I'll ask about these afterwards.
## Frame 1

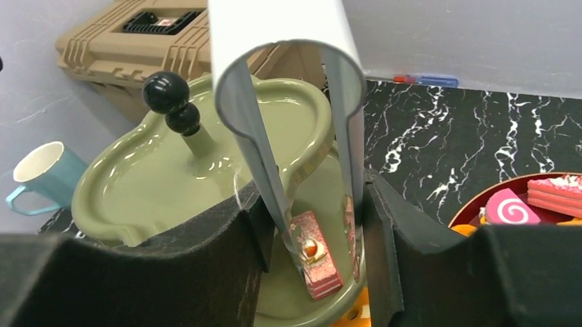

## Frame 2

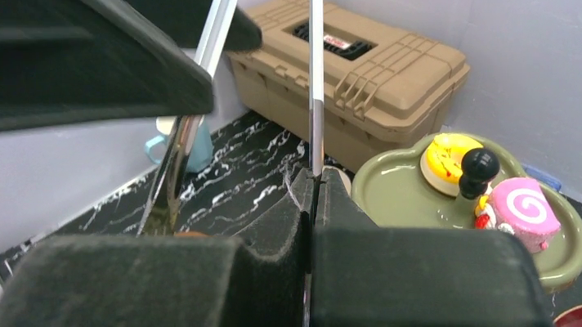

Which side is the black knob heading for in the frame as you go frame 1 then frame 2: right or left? right
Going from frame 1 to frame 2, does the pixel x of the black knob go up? yes
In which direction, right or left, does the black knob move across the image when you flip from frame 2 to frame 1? left
